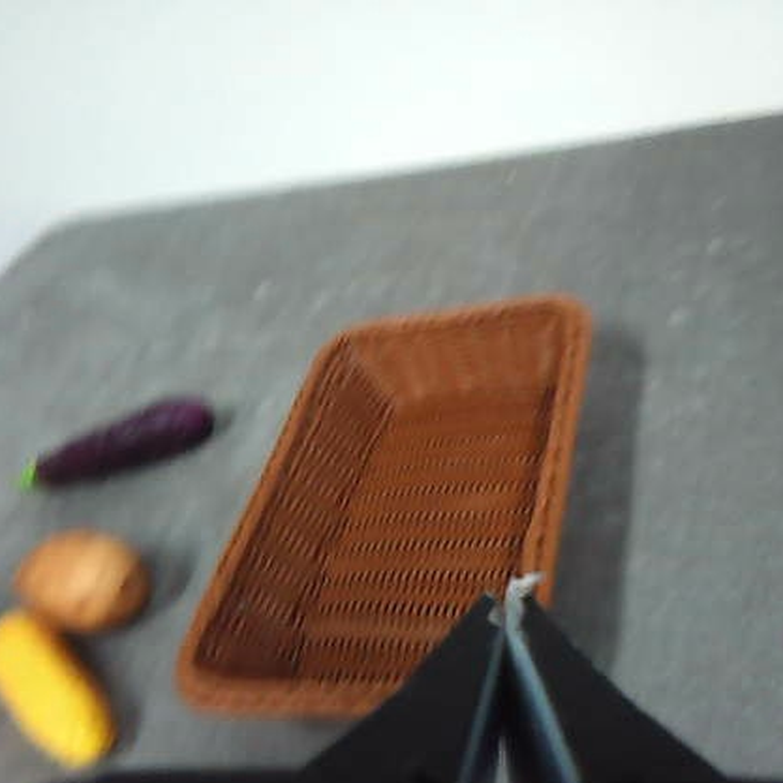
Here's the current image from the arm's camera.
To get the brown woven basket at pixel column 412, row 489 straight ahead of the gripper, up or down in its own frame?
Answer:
down
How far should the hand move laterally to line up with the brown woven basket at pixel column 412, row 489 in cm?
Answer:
6.5 cm left
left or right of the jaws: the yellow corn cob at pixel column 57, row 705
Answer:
left
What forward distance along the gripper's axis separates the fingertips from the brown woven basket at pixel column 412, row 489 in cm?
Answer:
37.8 cm
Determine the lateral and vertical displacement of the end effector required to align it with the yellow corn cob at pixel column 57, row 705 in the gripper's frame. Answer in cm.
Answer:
25.6 cm left, 23.4 cm down
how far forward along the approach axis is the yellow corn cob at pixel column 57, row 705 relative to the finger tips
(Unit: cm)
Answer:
27.7 cm
